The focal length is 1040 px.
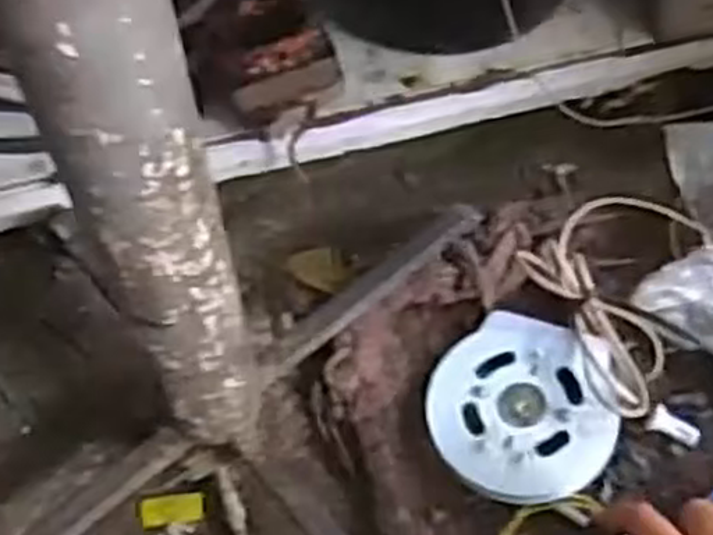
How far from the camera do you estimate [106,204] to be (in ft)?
1.326

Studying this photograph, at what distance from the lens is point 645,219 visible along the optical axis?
0.759 meters

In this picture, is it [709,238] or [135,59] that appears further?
[709,238]

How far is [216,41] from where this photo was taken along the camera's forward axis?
668 millimetres

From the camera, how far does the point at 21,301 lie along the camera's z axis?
755 mm

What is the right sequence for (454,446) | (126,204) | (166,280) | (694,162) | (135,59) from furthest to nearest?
1. (694,162)
2. (454,446)
3. (166,280)
4. (126,204)
5. (135,59)

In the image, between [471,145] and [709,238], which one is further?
[471,145]

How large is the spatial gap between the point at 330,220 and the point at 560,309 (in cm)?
17.9

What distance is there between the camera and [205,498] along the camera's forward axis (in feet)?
2.215

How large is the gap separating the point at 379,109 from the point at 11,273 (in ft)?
0.965

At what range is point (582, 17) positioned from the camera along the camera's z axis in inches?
30.22

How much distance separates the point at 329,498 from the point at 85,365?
0.197m

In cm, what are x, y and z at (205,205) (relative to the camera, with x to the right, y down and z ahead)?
(-6.4, -2.6, 43.9)

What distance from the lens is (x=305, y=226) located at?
30.65 inches

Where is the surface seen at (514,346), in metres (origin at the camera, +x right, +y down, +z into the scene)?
(0.107, 0.053, 0.705)

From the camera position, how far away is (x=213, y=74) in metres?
0.682

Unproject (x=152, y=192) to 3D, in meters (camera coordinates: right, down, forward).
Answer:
(-0.078, -0.029, 0.400)

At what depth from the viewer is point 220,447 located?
0.652 m

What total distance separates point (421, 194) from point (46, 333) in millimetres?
290

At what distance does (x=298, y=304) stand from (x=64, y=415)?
17.9cm

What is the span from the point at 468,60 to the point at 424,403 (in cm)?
24.7

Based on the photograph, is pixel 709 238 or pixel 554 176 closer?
pixel 709 238

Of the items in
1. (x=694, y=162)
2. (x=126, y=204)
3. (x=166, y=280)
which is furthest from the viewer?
(x=694, y=162)
